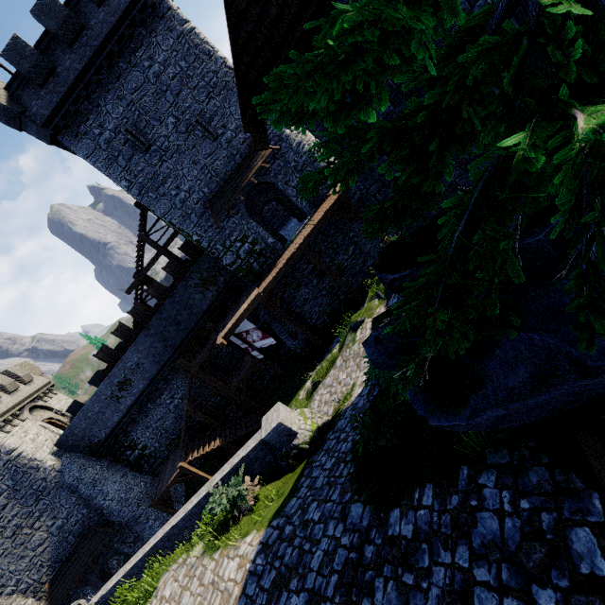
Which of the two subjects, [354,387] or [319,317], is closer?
[354,387]

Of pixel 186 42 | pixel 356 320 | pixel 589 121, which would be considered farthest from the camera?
pixel 186 42

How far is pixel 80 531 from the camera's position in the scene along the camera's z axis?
21047 millimetres

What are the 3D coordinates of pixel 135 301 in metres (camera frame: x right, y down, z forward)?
(-12.24, -0.10, 22.19)

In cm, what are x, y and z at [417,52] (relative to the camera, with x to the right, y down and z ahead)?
(58, -126, 153)

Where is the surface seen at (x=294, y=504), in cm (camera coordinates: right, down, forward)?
(-22, 543, 814)

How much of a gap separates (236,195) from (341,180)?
1730cm

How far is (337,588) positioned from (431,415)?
388cm

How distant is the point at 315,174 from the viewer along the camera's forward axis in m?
3.37

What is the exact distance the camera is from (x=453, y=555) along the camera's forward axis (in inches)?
168

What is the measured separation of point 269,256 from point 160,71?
1211 centimetres

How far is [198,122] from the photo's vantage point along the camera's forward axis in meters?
18.1

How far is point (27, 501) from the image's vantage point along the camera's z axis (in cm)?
1989

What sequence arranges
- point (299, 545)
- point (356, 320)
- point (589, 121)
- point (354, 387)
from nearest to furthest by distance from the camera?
point (589, 121)
point (299, 545)
point (354, 387)
point (356, 320)

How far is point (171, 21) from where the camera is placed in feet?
54.8

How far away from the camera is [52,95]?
1603cm

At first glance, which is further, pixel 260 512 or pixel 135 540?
pixel 135 540

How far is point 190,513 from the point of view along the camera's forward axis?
1173cm

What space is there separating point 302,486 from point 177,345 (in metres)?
16.8

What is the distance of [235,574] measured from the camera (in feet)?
24.3

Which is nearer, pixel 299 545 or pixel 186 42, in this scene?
pixel 299 545

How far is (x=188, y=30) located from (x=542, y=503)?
2405 centimetres

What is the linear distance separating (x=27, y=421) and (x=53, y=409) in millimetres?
3306
